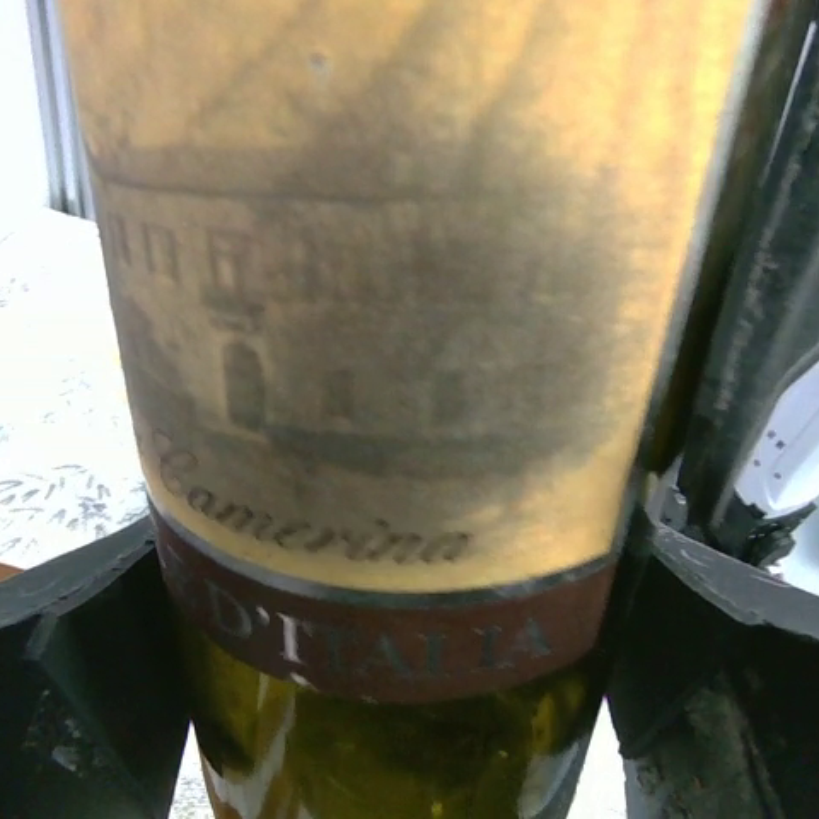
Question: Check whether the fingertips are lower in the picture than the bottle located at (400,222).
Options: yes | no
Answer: yes

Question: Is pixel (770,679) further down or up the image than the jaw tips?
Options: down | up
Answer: down

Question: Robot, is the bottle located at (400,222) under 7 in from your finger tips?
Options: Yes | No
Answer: Yes

